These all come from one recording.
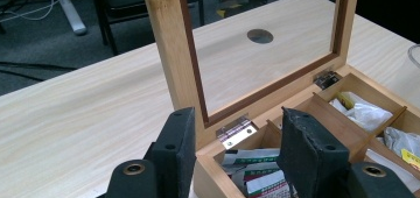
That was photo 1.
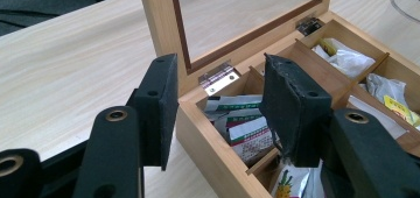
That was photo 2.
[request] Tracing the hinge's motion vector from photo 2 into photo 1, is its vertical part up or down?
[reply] Down
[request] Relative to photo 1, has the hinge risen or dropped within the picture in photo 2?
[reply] Risen
